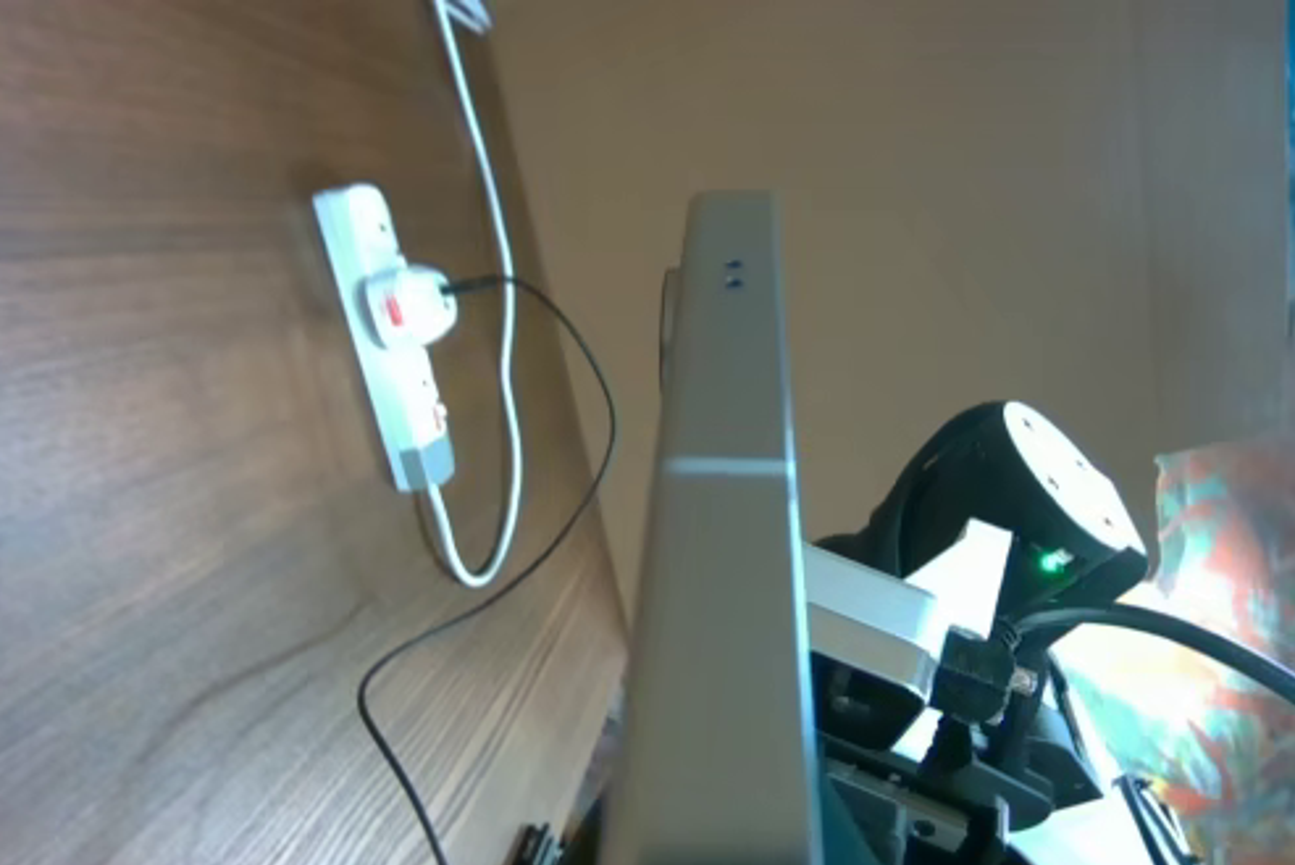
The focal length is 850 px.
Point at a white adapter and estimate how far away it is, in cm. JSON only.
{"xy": [397, 311], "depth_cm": 53.2}
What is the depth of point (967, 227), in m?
0.882
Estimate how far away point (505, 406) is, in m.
0.784
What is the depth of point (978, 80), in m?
0.843
